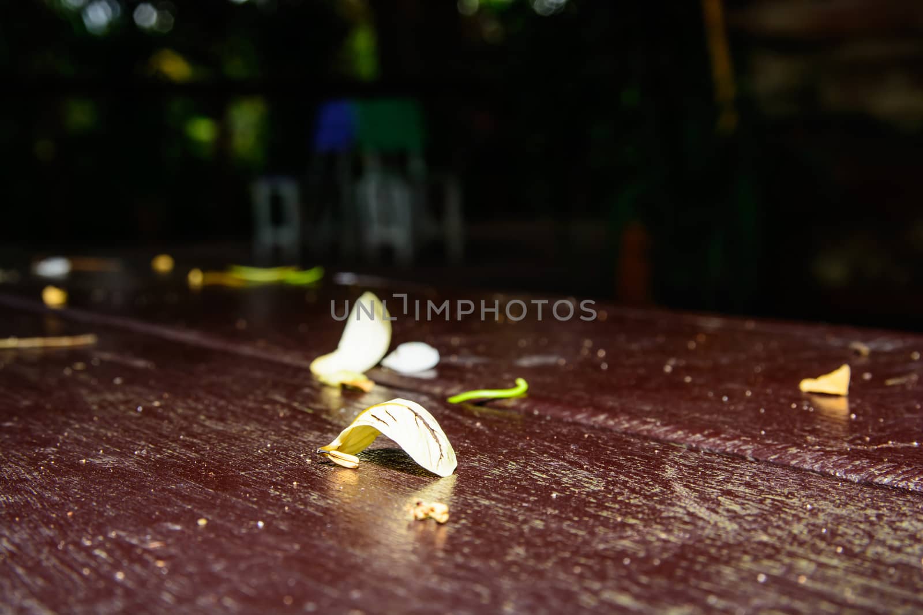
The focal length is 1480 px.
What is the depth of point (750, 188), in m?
0.927
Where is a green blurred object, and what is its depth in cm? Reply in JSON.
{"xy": [277, 275], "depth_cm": 62.9}
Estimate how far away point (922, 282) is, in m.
0.892
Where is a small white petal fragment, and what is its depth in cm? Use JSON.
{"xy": [399, 430], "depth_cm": 27.6}
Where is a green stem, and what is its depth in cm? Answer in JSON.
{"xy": [491, 393], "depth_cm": 33.4}
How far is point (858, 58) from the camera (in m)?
0.886
